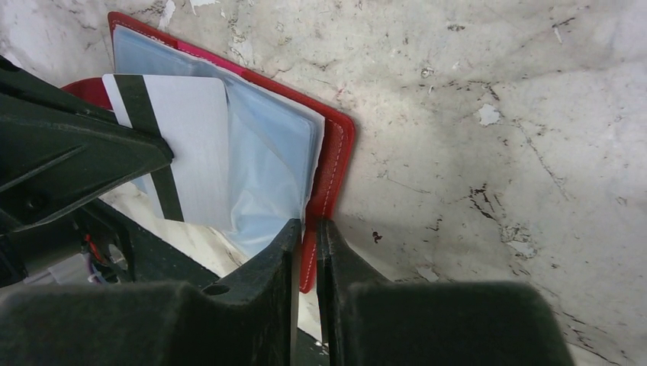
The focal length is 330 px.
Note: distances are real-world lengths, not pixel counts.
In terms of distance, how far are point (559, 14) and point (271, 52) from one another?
9.7 cm

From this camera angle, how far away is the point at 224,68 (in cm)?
15.0

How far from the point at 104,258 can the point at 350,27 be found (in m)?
0.372

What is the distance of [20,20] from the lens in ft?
0.843

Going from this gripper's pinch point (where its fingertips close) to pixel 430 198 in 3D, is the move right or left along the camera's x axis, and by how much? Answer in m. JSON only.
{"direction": "right", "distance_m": 0.045}

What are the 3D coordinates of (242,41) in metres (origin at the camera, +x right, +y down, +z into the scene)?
(-0.036, -0.061, 0.140)

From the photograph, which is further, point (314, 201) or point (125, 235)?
point (125, 235)

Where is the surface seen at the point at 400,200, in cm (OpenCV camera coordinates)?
(2.9, 0.6, 12.7)

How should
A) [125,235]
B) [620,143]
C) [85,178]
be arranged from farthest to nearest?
[125,235] → [85,178] → [620,143]

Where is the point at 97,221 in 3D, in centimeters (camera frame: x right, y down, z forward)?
(-22.4, 3.6, 32.1)

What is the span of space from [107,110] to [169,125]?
0.031m

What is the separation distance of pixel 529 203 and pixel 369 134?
0.057 metres

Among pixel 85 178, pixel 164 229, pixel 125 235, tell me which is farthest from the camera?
pixel 125 235

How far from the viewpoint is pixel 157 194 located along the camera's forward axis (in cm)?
18.5

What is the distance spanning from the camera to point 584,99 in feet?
0.278

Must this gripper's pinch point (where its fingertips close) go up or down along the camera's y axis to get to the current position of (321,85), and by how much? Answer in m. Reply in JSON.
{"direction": "up", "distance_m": 0.057}

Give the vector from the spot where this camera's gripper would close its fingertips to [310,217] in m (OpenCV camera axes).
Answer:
(0.000, -0.004, 0.000)

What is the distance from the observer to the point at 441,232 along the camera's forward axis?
0.123m

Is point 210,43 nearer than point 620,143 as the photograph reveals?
No

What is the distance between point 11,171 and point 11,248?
0.219 m

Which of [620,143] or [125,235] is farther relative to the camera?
[125,235]

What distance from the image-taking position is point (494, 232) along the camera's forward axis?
112mm

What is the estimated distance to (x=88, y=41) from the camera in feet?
0.696

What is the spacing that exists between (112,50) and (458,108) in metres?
0.206

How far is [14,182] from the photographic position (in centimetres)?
15.0

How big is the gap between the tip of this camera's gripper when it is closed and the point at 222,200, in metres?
0.057

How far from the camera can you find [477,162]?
0.106m
